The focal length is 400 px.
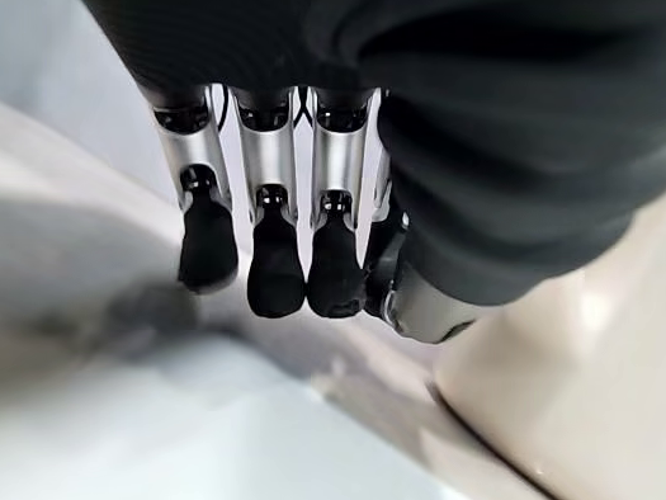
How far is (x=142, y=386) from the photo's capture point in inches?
3.11

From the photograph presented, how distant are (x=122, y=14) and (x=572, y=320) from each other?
170mm

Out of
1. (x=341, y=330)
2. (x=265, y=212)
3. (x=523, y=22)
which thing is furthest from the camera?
(x=341, y=330)

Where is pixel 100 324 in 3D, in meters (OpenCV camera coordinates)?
(-0.052, 0.017, 0.088)

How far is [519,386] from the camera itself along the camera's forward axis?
0.157 m

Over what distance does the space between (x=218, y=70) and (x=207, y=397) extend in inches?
2.72

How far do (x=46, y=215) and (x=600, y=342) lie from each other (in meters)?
0.199

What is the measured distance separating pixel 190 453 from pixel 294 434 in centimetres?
3.0

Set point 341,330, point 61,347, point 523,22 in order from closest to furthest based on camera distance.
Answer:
point 523,22, point 61,347, point 341,330

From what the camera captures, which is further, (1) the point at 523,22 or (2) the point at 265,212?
(2) the point at 265,212

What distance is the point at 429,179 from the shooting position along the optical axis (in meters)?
0.068

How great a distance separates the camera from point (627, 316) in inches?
6.06

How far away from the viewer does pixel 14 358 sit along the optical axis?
6.6cm

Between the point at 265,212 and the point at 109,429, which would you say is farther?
the point at 265,212

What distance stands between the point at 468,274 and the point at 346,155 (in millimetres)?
58

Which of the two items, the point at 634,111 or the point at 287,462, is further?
the point at 287,462

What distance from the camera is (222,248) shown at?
12.5 centimetres

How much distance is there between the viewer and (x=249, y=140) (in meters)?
0.128

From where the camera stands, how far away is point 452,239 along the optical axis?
76 millimetres

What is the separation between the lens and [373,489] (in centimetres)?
9.6

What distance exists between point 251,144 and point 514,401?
0.137 metres

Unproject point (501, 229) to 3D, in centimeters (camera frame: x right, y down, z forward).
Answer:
(2.9, -0.4, 6.9)

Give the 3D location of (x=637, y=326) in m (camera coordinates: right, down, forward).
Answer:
(0.114, 0.029, 0.153)
